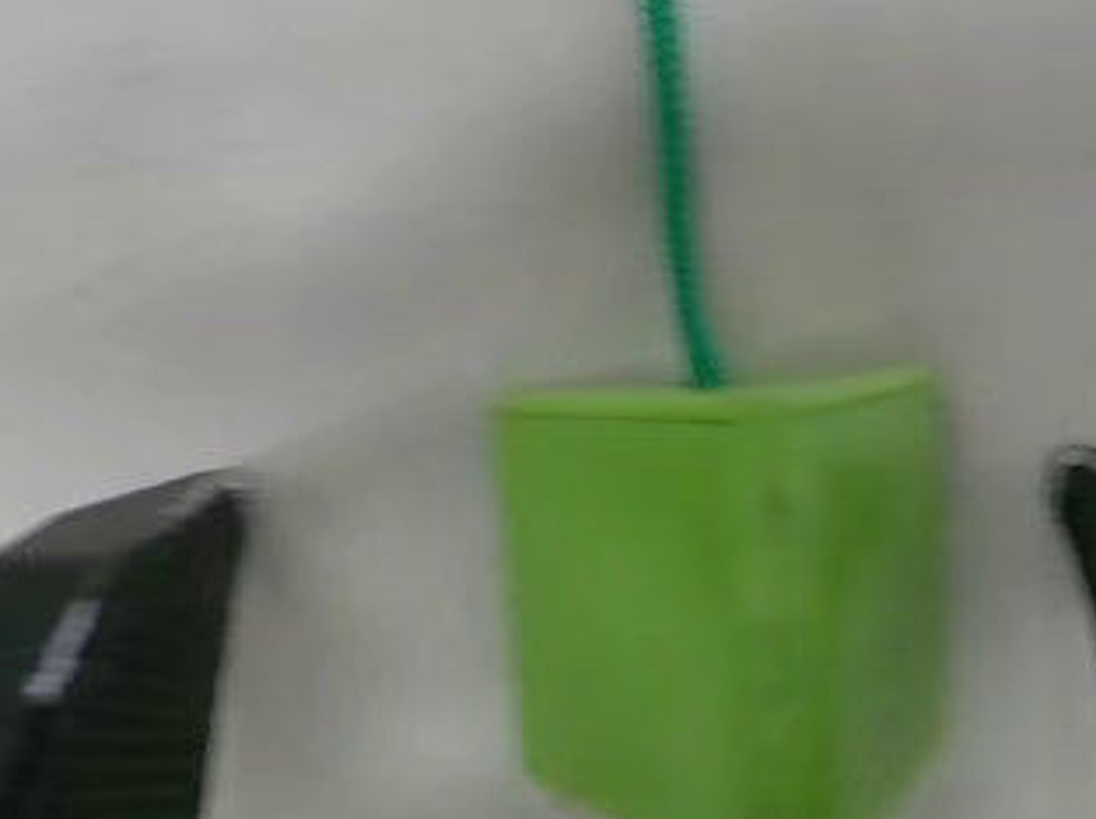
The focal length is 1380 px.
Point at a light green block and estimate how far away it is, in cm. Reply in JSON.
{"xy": [726, 558], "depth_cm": 8.4}
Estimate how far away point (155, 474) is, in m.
0.100
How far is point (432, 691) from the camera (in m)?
0.100
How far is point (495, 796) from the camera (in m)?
0.100
